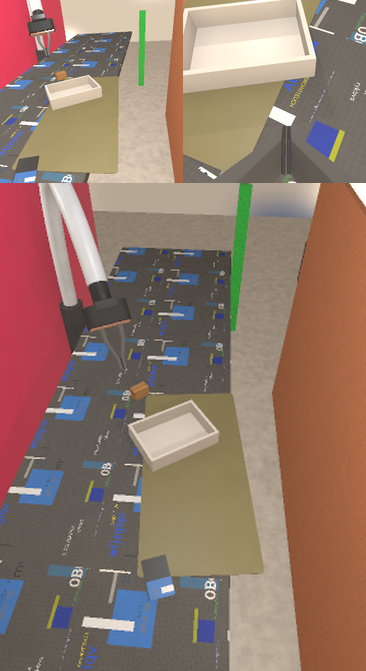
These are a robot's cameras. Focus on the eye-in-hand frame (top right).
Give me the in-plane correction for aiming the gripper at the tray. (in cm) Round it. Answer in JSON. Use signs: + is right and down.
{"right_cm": -7, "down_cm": -8}
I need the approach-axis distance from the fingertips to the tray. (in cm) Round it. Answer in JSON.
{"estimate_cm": 22}
